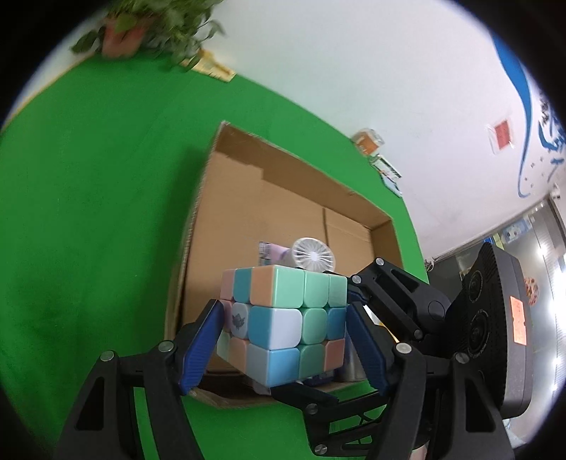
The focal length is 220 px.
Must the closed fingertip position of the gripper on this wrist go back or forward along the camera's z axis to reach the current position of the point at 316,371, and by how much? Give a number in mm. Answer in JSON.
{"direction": "back", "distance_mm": 35}

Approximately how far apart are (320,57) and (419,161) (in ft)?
2.272

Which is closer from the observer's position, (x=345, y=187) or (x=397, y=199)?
(x=345, y=187)

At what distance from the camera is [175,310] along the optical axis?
0.163 m

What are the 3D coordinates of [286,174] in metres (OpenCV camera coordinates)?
(0.007, -0.122, 0.374)

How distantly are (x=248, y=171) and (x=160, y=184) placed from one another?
0.420ft

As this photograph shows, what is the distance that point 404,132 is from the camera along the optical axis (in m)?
0.725

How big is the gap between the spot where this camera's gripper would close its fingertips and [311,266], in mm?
107

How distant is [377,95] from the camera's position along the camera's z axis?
0.594 metres

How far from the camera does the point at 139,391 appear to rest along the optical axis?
0.512 ft

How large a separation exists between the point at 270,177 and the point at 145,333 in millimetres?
313

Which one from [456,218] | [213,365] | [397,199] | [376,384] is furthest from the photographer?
[456,218]

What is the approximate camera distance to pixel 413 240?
0.746 meters

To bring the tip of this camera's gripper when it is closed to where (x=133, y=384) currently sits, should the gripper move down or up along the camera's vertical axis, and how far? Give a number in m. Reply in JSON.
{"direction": "down", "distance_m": 0.019}

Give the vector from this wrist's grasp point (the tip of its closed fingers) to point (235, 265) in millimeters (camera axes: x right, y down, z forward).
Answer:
(-47, -13, 86)

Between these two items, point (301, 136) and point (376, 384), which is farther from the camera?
point (301, 136)

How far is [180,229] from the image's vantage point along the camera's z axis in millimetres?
262

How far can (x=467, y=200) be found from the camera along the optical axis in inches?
43.00

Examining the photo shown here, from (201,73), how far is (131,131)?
0.321 m

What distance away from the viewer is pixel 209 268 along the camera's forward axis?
199 millimetres

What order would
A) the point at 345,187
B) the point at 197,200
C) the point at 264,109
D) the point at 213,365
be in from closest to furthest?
the point at 213,365, the point at 197,200, the point at 345,187, the point at 264,109

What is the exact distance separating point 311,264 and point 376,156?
2.444 feet

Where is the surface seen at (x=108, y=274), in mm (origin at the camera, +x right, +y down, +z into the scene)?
(-197, 35, 186)

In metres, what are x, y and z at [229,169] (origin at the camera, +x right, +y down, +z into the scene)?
(-0.068, -0.094, 0.261)

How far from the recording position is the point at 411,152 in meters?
0.818

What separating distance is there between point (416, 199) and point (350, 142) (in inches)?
25.86

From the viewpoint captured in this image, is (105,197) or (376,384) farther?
(105,197)
